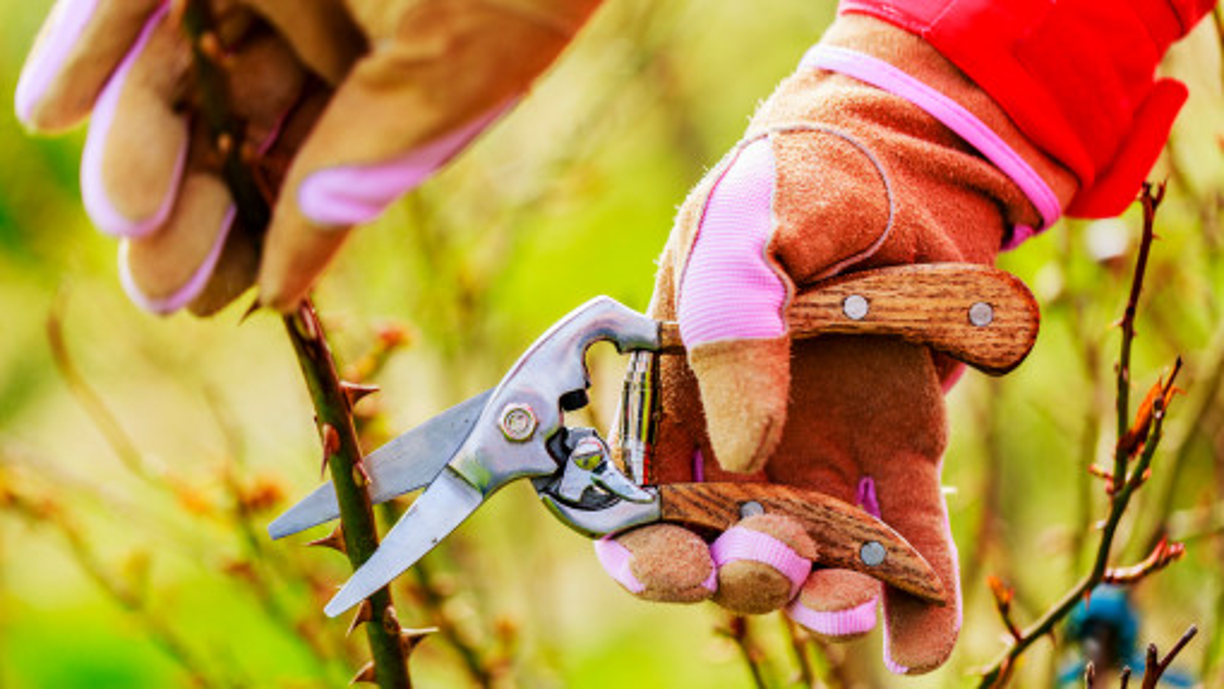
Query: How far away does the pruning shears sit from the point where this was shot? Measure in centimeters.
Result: 46.7
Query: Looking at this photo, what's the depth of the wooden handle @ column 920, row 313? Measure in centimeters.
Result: 46.5
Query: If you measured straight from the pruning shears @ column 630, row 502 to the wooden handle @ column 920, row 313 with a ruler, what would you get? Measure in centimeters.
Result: 8.6
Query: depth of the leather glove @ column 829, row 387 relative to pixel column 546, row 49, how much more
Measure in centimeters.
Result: 7.9
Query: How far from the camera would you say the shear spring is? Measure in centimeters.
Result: 47.5
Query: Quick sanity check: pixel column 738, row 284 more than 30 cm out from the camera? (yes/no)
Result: yes
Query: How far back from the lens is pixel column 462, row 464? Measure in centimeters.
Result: 47.1
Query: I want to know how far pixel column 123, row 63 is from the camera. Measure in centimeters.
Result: 41.1
